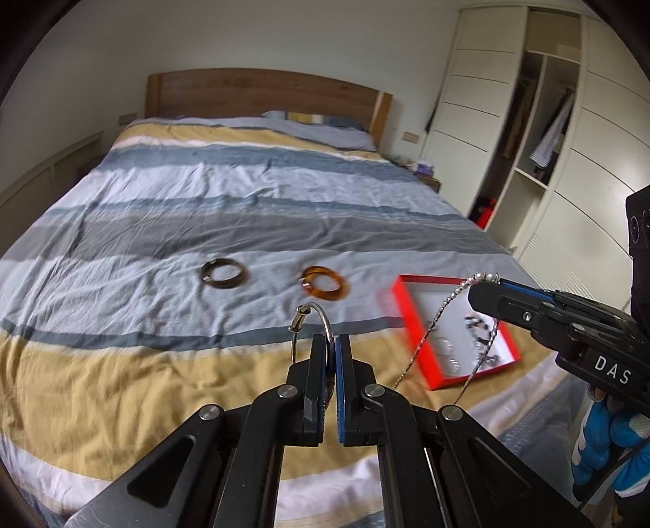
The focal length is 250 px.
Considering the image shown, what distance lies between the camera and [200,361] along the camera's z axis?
0.864ft

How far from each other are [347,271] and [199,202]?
1.359ft

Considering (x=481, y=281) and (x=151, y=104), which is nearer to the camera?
(x=481, y=281)

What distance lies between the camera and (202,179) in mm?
663

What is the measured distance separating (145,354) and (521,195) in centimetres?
210.5

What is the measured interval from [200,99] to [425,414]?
1.939 m

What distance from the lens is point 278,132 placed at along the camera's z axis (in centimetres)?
127.0

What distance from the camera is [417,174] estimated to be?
70.86 inches

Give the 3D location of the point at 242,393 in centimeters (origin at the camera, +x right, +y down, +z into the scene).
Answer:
(-9.8, 13.0, 24.5)

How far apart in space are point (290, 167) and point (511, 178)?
1.436m

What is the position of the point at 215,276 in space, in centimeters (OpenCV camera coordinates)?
(-18.5, 0.0, 37.4)

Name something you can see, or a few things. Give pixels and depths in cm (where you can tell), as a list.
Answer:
- bed (171,211): 49.3 cm
- thin silver bangle (311,325)

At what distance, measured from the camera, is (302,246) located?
1.619ft

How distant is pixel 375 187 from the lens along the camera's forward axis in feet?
3.049

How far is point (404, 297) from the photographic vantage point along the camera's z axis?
15.55 inches

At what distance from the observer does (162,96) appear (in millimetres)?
1090

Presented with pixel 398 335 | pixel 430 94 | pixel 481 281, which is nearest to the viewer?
pixel 481 281

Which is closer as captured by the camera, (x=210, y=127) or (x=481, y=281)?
(x=481, y=281)
